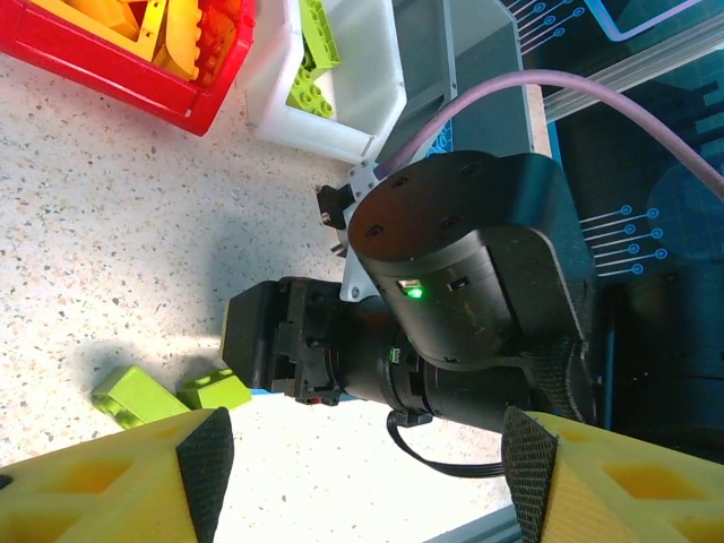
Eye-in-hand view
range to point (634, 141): 80.0 cm.
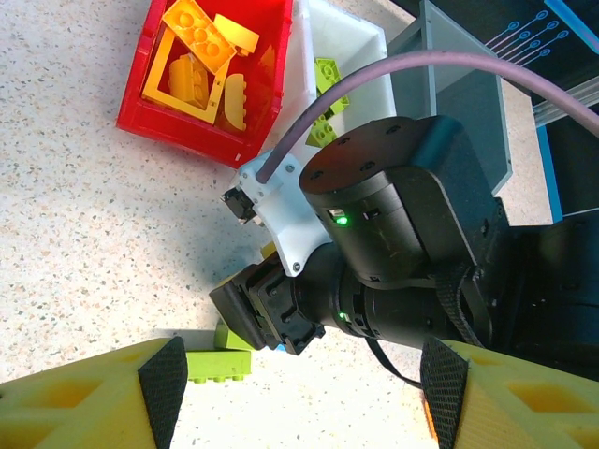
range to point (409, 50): 44.4 cm.
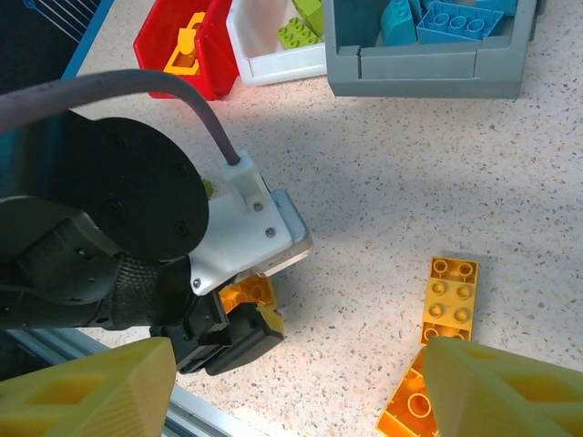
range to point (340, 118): 36.2 cm.
